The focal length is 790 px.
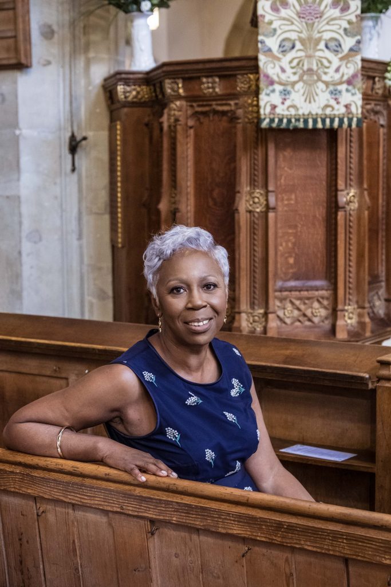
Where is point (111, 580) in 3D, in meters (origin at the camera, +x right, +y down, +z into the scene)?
(-0.17, 0.58, 1.61)

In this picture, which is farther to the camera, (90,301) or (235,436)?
(90,301)

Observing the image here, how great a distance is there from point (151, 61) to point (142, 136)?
56 centimetres

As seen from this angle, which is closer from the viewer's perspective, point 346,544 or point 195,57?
point 346,544

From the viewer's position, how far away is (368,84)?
5.41m

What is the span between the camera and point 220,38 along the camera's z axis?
7.15 m

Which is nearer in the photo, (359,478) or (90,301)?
(359,478)

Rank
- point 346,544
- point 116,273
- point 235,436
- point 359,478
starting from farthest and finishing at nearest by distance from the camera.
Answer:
point 116,273 > point 359,478 > point 235,436 > point 346,544

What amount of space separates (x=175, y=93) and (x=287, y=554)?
4.28 meters

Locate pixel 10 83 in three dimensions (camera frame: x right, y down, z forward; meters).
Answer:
(-1.40, -1.58, 5.95)

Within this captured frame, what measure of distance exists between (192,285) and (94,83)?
14.9 feet

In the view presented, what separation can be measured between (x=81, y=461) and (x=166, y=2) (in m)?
4.67

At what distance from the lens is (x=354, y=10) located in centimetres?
494

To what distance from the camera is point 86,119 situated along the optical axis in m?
6.13

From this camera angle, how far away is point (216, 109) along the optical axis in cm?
523

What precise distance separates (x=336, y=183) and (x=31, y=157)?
235cm

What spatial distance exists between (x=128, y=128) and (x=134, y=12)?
32.2 inches

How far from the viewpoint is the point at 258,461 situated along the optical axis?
203 centimetres

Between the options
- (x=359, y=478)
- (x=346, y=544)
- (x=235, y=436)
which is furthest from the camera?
(x=359, y=478)

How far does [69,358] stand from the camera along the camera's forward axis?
10.6 ft

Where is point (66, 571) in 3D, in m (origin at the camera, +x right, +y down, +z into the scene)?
(-0.27, 0.58, 1.65)

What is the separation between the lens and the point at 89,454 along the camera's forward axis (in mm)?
1764

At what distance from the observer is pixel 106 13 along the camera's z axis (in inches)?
239
